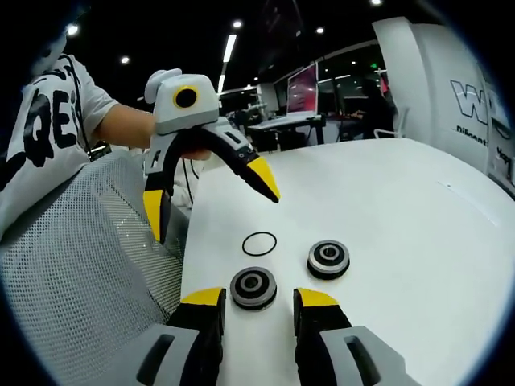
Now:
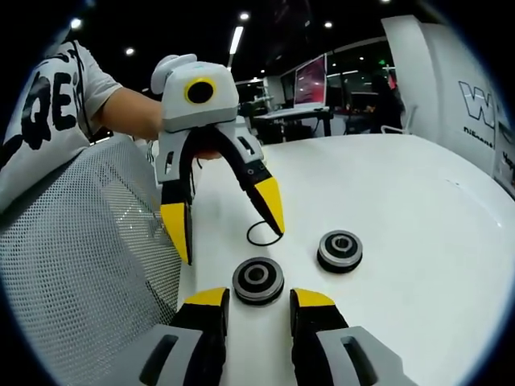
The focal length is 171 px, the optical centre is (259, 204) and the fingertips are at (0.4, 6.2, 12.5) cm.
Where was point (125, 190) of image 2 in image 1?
[125, 205]
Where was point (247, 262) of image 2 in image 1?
[242, 272]
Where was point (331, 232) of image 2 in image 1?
[320, 242]
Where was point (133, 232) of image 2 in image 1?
[131, 242]
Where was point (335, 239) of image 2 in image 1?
[324, 248]
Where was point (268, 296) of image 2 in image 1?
[263, 301]
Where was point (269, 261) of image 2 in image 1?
[262, 270]
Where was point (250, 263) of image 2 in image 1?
[245, 272]
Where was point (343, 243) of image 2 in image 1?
[330, 252]
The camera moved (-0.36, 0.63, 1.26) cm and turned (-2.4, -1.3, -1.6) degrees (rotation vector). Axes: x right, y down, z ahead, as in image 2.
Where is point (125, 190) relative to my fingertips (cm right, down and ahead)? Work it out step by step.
Match in image 1: (125, 205)
Lens distortion: too large to triangulate
Depth by eye: about 16.7 cm
Right of the camera: about -17.1 cm
Down from the camera: about -1.9 cm
Offset = (right, down, depth) - fingertips = (-17.1, -1.9, 16.7) - (0.4, 6.2, 12.5) = (-17.5, -8.1, 4.2) cm
Between the fingers? no
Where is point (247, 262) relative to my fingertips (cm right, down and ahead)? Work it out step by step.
Match in image 1: (242, 272)
Lens distortion: small
With the camera's turn undone = (242, 272) rotated by (2.4, 1.3, 1.6) degrees = (244, 263)
Parallax in x = 244 - 247 = -3 px, too small to triangulate
Depth by eye: about 14.3 cm
Right of the camera: about -1.0 cm
Down from the camera: about 5.1 cm
Offset = (right, down, depth) - fingertips = (-1.0, 5.1, 14.3) - (0.4, 6.2, 12.5) = (-1.4, -1.1, 1.8) cm
Between the fingers? no
